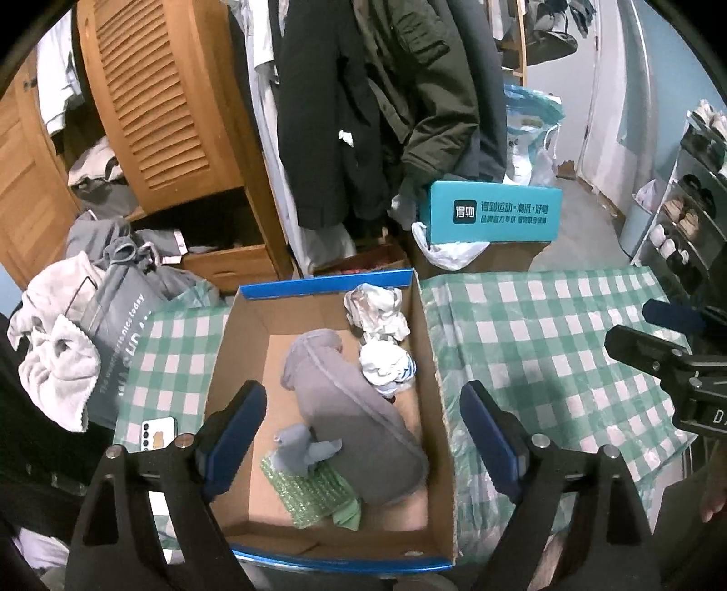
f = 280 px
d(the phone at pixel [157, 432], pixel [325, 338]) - 32.0 centimeters
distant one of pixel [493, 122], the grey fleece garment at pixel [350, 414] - pixel [493, 122]
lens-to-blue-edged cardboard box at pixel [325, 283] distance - 32.8 centimeters
